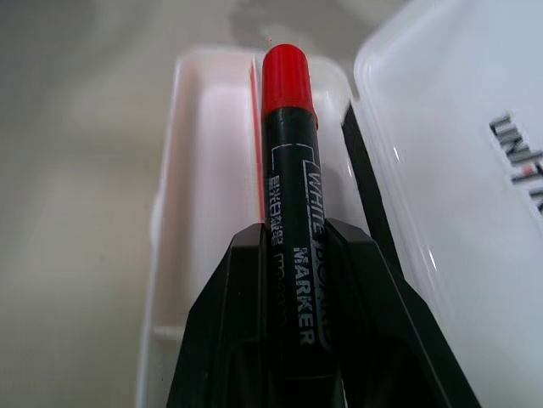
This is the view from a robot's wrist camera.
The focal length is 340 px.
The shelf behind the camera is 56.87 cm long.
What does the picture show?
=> A black gripper holds a whiteboard marker with a red cap over an open white container on a pale surface.
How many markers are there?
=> There is one marker.
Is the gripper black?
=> Yes, it's black.
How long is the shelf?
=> 56.87 cm
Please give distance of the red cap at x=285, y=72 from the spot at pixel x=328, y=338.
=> roughly 3.4 inches
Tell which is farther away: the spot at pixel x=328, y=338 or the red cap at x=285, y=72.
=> the red cap at x=285, y=72
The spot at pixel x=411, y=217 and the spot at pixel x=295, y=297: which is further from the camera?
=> the spot at pixel x=411, y=217
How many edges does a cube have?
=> Twelve edges
